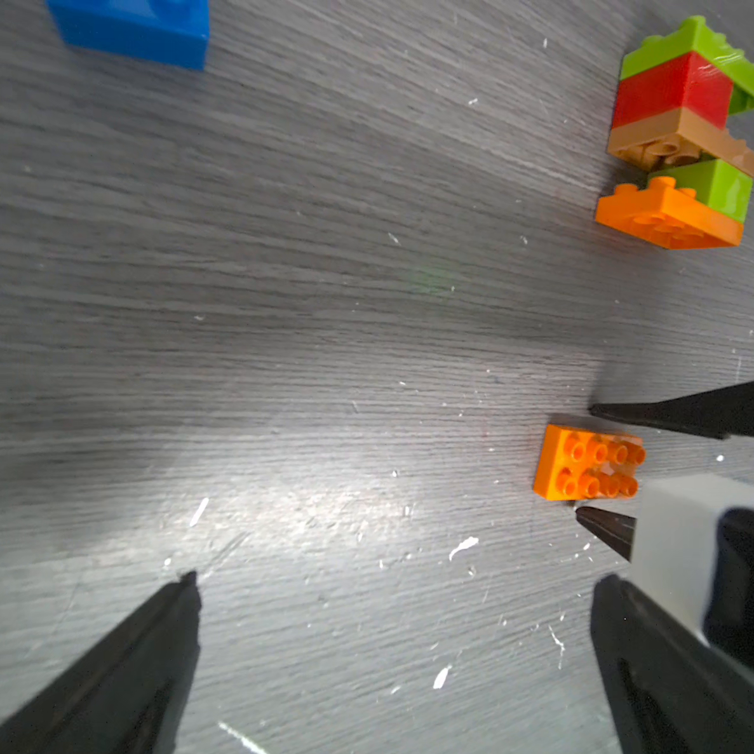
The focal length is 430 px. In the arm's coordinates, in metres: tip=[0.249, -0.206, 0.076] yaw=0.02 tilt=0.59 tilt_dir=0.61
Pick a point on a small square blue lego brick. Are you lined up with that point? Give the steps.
Small square blue lego brick: pixel (159, 30)
Where the gripper would land: (303, 496)
Error right in the picture: about -0.036 m
Error up in the picture: about 0.122 m
Picture right, in the arm's axes = (cos(yaw), sin(yaw)) = (cos(0.02), sin(0.02)) = (1.000, 0.020)
Picture up, in the arm's axes = (-sin(yaw), cos(yaw)) = (-0.020, 1.000)
Move = error right * picture right + error up * picture up = -0.036 * (1.000, 0.020) + 0.122 * (-0.020, 1.000) = (-0.038, 0.121) m
New position = tip + move = (0.249, -0.206) + (-0.038, 0.121) = (0.211, -0.085) m
Length of the move = sqrt((-0.038)^2 + 0.121^2) = 0.127 m
Lined up (within 0.02 m)? 0.127 >= 0.02, so no
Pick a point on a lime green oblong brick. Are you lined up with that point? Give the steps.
Lime green oblong brick: pixel (697, 38)
Where the gripper would land: (303, 496)
Error right in the picture: about 0.149 m
Error up in the picture: about 0.156 m
Picture right, in the arm's axes = (cos(yaw), sin(yaw)) = (cos(0.02), sin(0.02)) = (1.000, 0.020)
Picture up, in the arm's axes = (-sin(yaw), cos(yaw)) = (-0.020, 1.000)
Move = error right * picture right + error up * picture up = 0.149 * (1.000, 0.020) + 0.156 * (-0.020, 1.000) = (0.146, 0.159) m
New position = tip + move = (0.249, -0.206) + (0.146, 0.159) = (0.395, -0.047) m
Length of the move = sqrt(0.146^2 + 0.159^2) = 0.216 m
Lined up (within 0.02 m)? 0.216 >= 0.02, so no
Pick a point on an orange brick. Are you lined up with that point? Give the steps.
Orange brick: pixel (659, 213)
Where the gripper would land: (303, 496)
Error right in the picture: about 0.145 m
Error up in the picture: about 0.096 m
Picture right, in the arm's axes = (cos(yaw), sin(yaw)) = (cos(0.02), sin(0.02)) = (1.000, 0.020)
Picture up, in the arm's axes = (-sin(yaw), cos(yaw)) = (-0.020, 1.000)
Move = error right * picture right + error up * picture up = 0.145 * (1.000, 0.020) + 0.096 * (-0.020, 1.000) = (0.143, 0.099) m
New position = tip + move = (0.249, -0.206) + (0.143, 0.099) = (0.392, -0.107) m
Length of the move = sqrt(0.143^2 + 0.099^2) = 0.174 m
Lined up (within 0.02 m)? 0.174 >= 0.02, so no
